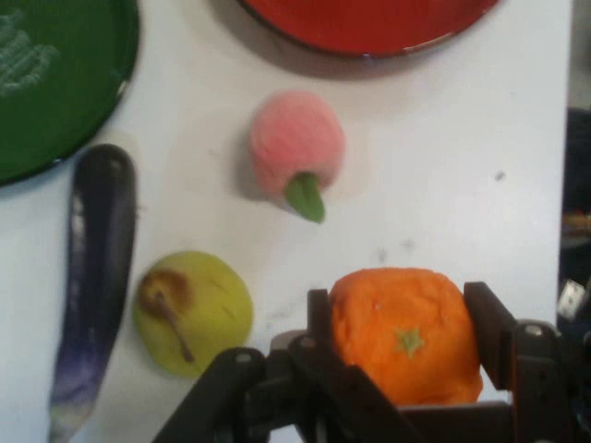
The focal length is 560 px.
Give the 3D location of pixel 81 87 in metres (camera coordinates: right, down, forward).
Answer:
(-0.158, -0.098, 0.414)

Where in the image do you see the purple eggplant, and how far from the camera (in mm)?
(92, 276), 364 mm

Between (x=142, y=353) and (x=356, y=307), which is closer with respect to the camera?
(x=356, y=307)

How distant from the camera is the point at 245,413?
12.4 centimetres

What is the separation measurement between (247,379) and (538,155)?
1.166 feet

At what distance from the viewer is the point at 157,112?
1.358ft

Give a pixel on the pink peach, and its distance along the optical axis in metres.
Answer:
(296, 145), 0.355 metres

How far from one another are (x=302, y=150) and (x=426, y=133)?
0.111 m

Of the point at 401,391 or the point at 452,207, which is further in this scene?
the point at 452,207

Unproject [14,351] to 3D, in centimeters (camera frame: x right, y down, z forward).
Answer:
(-19.3, 8.9, 38.6)

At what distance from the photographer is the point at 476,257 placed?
1.315ft

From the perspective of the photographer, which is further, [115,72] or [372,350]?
[115,72]

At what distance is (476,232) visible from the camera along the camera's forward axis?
1.325 ft

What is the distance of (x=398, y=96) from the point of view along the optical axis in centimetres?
41.9

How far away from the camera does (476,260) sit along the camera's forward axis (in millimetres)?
401

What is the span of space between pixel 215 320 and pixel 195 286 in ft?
0.076

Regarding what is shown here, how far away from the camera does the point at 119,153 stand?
0.385m

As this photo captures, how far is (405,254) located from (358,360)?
257 mm

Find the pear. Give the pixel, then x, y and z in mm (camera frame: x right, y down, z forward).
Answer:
(193, 312), at (-59, 52, 320)

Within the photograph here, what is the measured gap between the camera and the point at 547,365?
11.6cm
